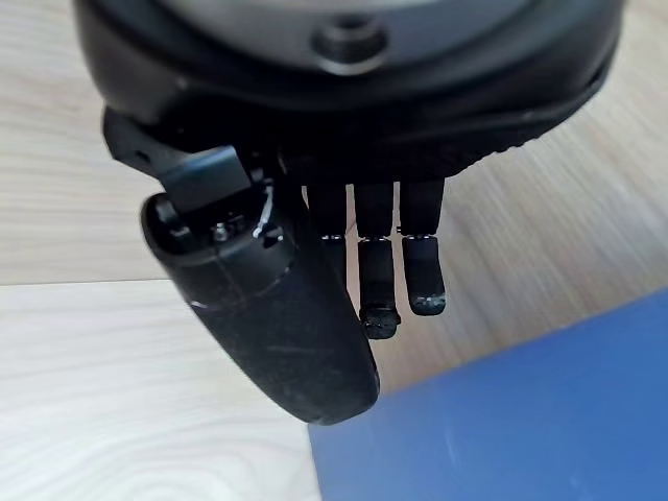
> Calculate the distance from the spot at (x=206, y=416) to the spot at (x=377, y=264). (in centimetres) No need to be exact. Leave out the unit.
20
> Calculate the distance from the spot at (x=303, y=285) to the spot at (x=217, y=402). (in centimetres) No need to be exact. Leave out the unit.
23
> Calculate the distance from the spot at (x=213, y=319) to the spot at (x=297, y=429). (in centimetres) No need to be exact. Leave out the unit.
25
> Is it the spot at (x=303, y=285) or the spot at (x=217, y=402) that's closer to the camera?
spot at (x=303, y=285)
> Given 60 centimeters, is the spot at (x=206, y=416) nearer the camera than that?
Yep.
